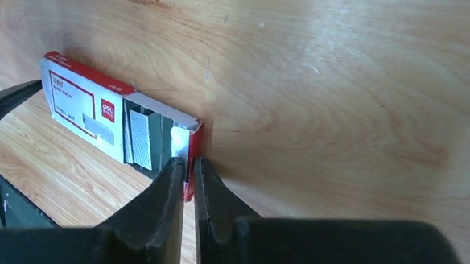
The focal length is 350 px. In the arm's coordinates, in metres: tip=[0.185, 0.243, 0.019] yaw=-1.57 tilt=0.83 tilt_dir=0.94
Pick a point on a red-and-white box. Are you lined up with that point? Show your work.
Red-and-white box: pixel (141, 131)
Where the gripper would land if lowered straight down: (190, 156)
Error right in the picture ≈ -0.020 m
Error up in the picture ≈ 0.010 m
Picture right, in the arm's axes = (cos(yaw), sin(yaw)) = (cos(-1.57), sin(-1.57)) = (0.001, -1.000)
Picture up, in the arm's axes = (-sin(yaw), cos(yaw)) = (1.000, 0.001)
Move = error right × picture right + error up × picture up = -0.020 × (0.001, -1.000) + 0.010 × (1.000, 0.001) = (0.010, 0.020) m
Goal = tip + move = (0.185, 0.243) + (0.010, 0.020) = (0.195, 0.263) m
Distance to move = √(0.010² + 0.020²) = 0.022 m
Lined up (within 0.02 m)? 0.022 ≥ 0.02, so no
